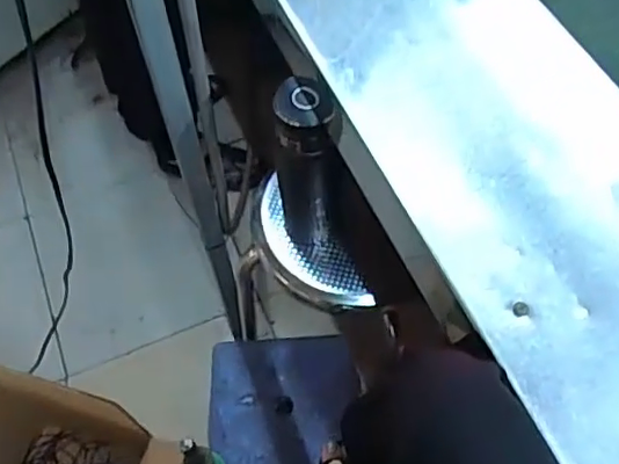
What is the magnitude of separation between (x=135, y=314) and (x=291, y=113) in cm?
80.8

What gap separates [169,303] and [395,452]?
102.9 centimetres

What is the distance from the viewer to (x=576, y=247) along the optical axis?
507 millimetres

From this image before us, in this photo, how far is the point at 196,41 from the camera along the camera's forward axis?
65.4cm

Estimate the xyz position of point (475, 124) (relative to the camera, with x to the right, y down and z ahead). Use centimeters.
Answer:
(14.3, -9.2, 56.1)

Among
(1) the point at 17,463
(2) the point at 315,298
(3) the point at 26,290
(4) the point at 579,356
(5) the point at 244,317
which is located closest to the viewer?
(4) the point at 579,356

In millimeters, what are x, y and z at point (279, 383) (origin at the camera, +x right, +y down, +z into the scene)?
(-44, 227, 981)

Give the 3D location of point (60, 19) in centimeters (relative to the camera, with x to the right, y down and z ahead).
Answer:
(-61.1, -52.3, 161.0)

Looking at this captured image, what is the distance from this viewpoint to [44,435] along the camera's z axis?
1.196m

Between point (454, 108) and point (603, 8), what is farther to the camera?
point (603, 8)

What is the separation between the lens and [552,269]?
0.498 m

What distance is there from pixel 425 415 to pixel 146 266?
1.044 m

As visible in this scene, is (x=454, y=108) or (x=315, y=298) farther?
(x=315, y=298)

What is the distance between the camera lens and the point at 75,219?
4.300 ft

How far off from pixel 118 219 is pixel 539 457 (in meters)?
1.089

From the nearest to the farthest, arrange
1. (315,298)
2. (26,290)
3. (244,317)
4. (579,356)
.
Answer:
(579,356), (315,298), (244,317), (26,290)

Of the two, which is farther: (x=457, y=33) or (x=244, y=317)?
(x=244, y=317)

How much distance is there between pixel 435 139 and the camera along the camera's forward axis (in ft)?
1.826

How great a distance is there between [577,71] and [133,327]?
1014 millimetres

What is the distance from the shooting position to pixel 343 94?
22.80 inches

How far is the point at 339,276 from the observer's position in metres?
0.831

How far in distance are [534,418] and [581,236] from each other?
0.156 metres

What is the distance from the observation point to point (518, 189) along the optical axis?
20.79 inches
